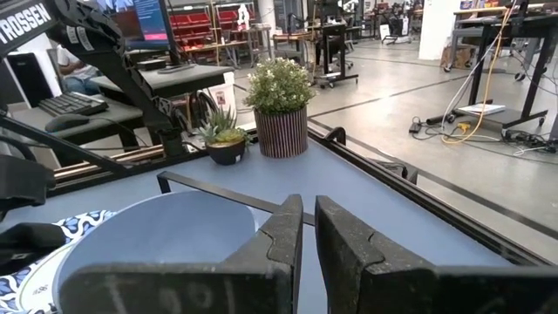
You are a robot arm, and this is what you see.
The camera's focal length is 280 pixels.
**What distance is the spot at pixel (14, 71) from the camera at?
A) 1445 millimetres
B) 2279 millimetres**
A

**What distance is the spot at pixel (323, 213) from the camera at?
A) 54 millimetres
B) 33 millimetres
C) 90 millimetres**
C

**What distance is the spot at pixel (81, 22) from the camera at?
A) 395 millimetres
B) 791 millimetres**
A

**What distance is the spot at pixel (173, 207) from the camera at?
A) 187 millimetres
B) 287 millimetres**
B

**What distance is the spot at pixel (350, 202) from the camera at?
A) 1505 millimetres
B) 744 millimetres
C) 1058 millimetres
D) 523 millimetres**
D

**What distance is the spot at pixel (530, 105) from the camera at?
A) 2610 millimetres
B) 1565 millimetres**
A

